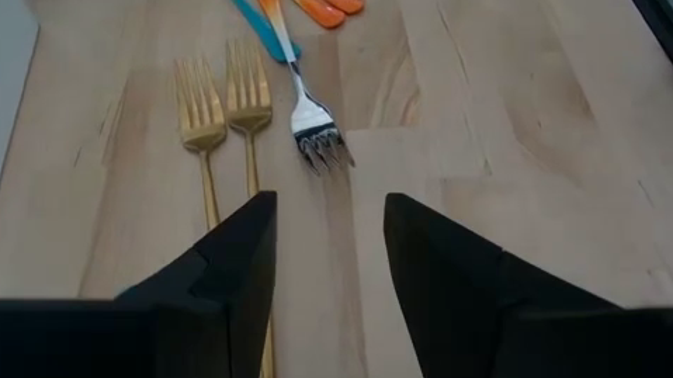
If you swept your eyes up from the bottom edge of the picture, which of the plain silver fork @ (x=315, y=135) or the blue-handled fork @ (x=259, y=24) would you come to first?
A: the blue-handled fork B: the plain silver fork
B

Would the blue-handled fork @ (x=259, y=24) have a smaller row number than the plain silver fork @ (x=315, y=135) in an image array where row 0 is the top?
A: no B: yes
B

